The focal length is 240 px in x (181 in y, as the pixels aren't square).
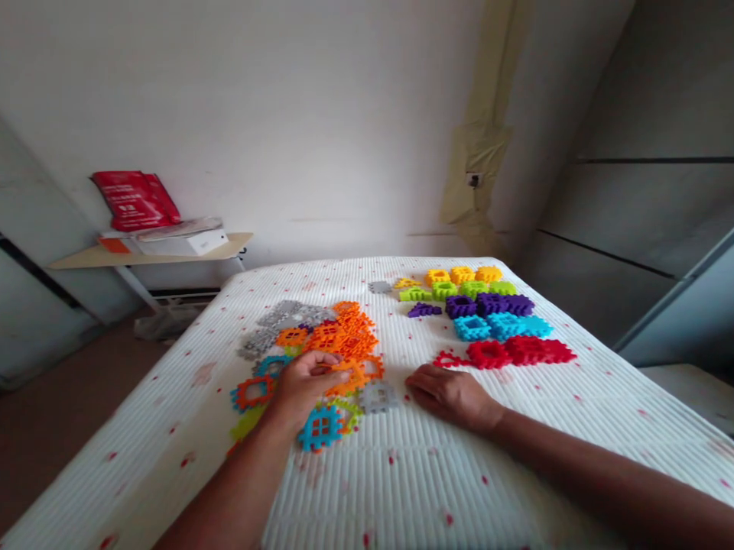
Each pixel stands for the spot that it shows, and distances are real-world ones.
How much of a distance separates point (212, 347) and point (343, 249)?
1.131 meters

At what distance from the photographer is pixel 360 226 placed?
56.84 inches

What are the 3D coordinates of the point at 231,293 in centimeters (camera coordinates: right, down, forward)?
(-36.2, 6.4, 65.3)

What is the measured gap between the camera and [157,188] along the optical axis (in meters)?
1.157

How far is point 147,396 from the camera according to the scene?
1.281 feet

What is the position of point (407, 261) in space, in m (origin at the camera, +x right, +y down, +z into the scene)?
(0.135, -0.061, 0.785)

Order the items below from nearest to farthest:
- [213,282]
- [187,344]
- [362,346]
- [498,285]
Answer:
[362,346] → [187,344] → [498,285] → [213,282]

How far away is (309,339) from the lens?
470 mm

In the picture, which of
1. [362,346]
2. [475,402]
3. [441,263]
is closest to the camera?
[475,402]

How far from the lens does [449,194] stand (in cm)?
126.6

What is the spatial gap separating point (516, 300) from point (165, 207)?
1.575 meters

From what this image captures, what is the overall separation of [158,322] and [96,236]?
0.639m

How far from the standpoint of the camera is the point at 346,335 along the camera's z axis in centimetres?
46.7

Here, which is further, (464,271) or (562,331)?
(464,271)

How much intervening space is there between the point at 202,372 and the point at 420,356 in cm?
37.7

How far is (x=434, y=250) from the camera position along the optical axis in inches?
58.98

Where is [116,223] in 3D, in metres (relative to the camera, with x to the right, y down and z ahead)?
(-1.185, -0.329, 1.161)

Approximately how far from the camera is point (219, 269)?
5.254 feet

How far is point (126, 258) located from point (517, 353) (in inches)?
67.20

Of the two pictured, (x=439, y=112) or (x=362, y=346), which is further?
(x=439, y=112)

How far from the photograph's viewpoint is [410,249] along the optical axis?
1.470 meters

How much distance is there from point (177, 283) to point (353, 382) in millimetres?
1829

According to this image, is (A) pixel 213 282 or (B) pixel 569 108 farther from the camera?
(A) pixel 213 282
